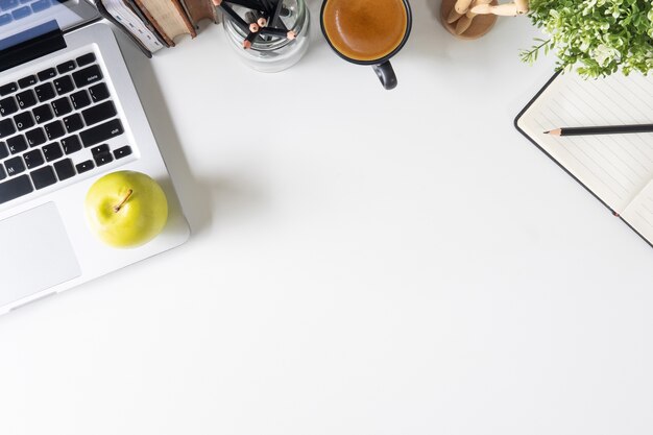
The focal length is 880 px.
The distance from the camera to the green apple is 808 mm.
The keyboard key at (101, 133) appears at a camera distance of 849 mm.
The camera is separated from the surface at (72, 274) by 863 mm.
